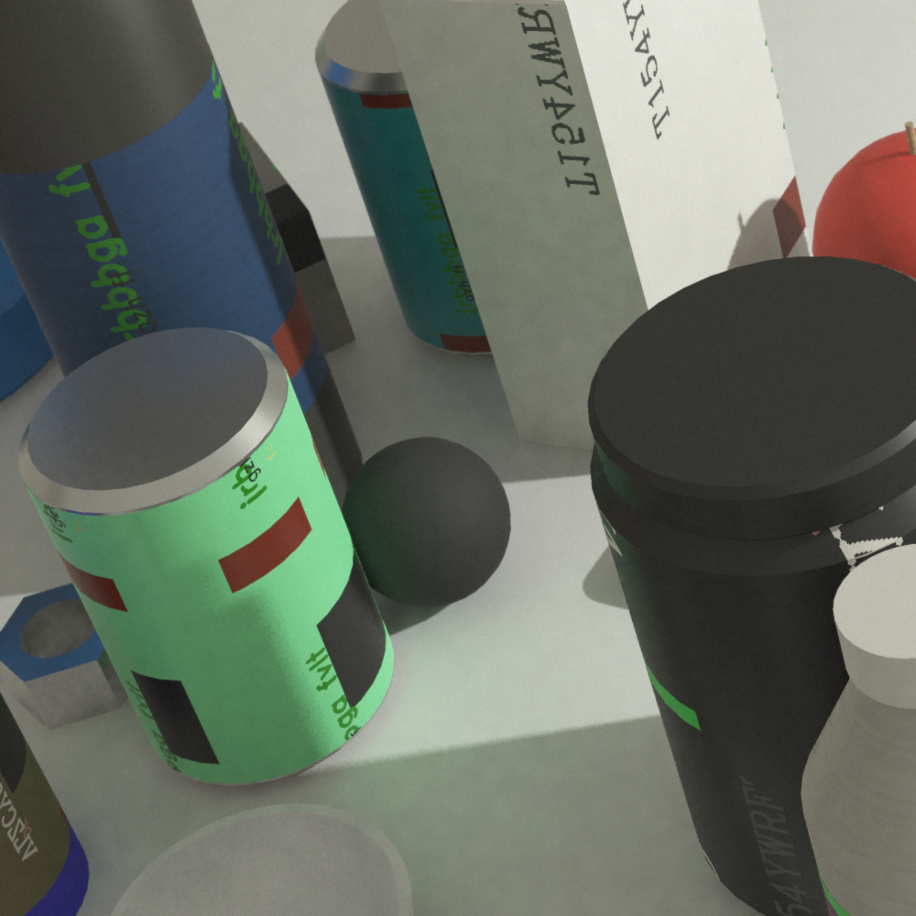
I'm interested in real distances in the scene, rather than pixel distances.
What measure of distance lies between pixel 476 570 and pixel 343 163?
0.274 meters

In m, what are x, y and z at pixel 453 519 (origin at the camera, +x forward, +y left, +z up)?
(0.699, 0.001, -0.017)

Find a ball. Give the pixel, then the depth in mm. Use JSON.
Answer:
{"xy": [427, 521], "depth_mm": 698}

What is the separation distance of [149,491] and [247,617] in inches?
1.90

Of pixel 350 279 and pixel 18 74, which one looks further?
pixel 350 279

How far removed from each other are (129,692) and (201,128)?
0.157 metres

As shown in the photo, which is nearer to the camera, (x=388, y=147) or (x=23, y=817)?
(x=23, y=817)

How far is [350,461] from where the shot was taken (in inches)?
30.69

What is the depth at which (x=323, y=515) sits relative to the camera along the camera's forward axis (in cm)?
66.5

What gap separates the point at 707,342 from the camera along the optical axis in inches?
21.79

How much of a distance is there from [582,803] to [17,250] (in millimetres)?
223

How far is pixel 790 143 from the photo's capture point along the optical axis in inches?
34.18

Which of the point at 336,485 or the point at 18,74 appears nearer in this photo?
the point at 18,74

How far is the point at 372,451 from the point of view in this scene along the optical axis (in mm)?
796

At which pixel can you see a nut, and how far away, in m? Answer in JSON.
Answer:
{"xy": [58, 659], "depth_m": 0.725}

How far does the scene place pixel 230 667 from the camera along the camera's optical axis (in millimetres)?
661

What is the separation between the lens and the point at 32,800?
0.654m

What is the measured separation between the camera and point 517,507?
0.756 m

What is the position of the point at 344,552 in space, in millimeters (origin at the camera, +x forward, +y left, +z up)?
(678, 31, -26)
